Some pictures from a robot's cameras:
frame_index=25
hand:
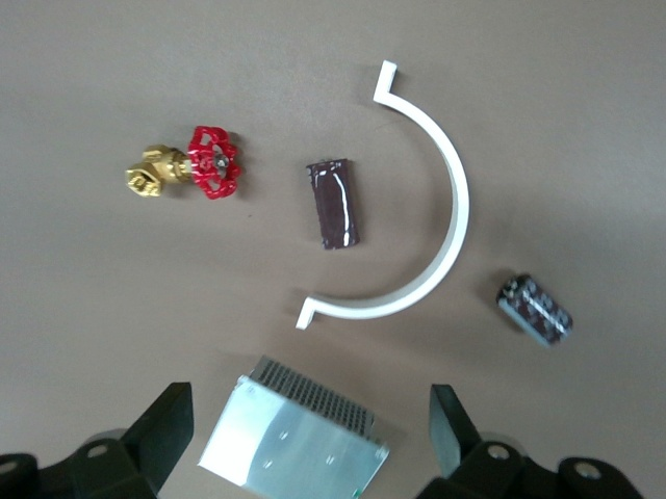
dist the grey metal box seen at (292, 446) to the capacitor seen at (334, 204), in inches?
7.6in

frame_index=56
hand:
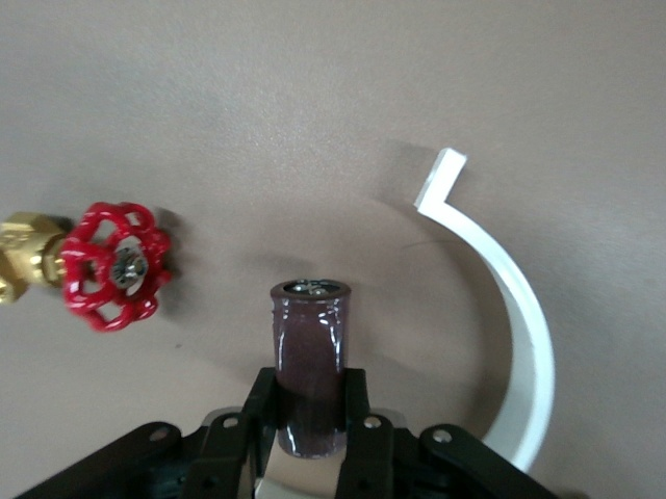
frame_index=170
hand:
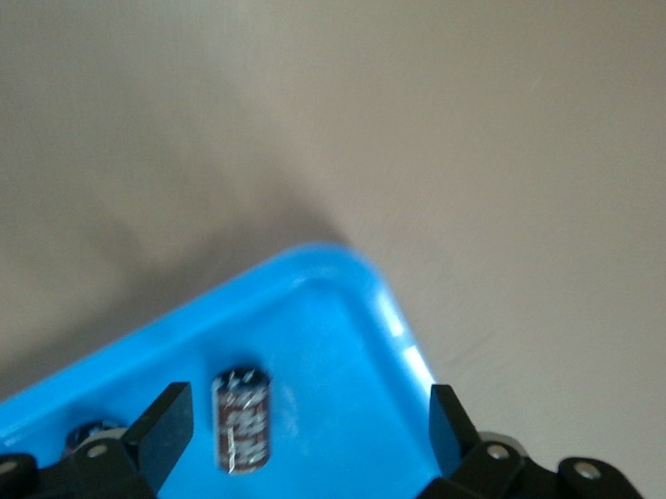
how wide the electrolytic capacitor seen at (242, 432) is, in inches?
1.0in

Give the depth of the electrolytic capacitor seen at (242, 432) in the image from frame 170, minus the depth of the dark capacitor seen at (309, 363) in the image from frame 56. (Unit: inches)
2.1in

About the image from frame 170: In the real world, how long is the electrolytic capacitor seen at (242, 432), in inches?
2.1in

